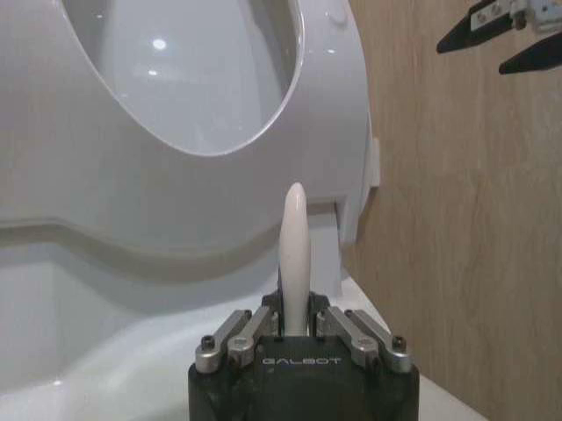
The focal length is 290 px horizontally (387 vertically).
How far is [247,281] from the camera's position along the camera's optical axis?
0.938ft

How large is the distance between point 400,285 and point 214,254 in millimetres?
558

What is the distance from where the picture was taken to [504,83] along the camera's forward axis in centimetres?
48.2

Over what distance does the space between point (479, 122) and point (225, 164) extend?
0.507 m

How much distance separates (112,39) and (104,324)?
0.190 meters

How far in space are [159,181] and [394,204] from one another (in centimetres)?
60.2

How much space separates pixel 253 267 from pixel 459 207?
18.50 inches

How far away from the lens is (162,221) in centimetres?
22.3

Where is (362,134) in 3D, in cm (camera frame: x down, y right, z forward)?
(-6.4, 8.2, 29.4)

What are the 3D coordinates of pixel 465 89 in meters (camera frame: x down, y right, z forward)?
(-0.183, 0.349, 0.536)

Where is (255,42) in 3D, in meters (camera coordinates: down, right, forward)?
(-0.152, -0.031, 0.330)

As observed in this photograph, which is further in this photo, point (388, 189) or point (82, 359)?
point (388, 189)

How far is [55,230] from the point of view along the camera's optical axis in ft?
0.669

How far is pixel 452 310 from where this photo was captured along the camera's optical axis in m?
0.585

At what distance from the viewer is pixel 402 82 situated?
642mm

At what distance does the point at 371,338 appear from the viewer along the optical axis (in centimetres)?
14.0

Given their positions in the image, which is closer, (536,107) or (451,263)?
(536,107)

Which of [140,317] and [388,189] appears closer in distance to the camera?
[140,317]

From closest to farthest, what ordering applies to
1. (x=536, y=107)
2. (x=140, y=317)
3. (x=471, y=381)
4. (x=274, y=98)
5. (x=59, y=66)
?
1. (x=59, y=66)
2. (x=140, y=317)
3. (x=274, y=98)
4. (x=536, y=107)
5. (x=471, y=381)

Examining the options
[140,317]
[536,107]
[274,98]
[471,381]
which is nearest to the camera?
[140,317]

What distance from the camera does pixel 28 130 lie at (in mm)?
173

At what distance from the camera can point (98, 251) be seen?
22.0 cm

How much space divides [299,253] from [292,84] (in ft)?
0.446
